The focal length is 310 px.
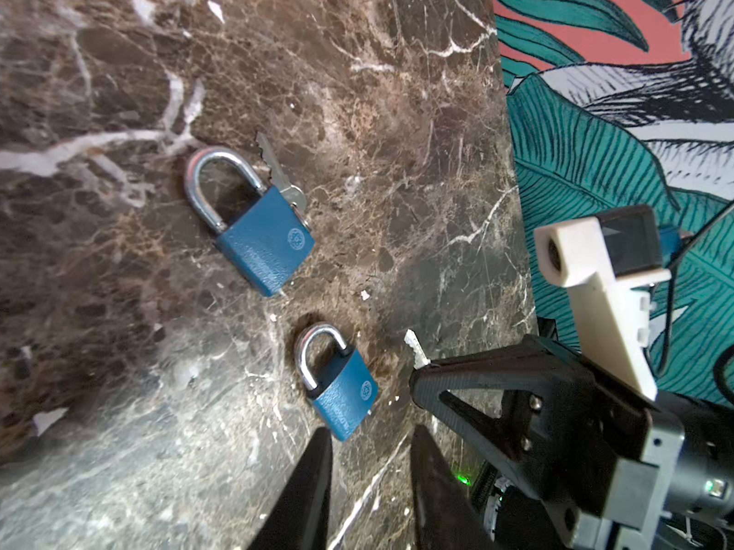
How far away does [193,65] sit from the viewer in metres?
0.131

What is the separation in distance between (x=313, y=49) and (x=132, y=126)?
108 mm

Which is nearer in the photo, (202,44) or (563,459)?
(202,44)

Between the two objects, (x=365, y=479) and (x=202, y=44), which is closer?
(x=202, y=44)

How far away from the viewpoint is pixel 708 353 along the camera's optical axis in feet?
1.346

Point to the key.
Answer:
[414,348]

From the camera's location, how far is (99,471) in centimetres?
11.1

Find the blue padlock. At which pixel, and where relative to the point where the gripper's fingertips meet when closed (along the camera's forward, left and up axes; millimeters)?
[340, 385], offset (77, 14, -9)

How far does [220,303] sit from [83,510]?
0.078 metres

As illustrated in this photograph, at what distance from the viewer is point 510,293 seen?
0.390m

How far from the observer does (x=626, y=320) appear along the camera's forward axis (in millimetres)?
148

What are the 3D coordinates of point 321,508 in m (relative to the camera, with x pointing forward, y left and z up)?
(0.079, 0.011, -0.054)

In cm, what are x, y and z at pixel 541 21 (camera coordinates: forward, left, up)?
(39.3, -22.8, 31.0)

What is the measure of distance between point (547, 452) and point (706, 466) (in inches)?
2.67

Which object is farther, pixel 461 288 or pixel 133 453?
pixel 461 288

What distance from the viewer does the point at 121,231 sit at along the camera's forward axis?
0.114 m

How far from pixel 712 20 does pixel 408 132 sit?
35.5cm

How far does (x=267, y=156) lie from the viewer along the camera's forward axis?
6.05 inches

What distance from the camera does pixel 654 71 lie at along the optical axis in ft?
1.134
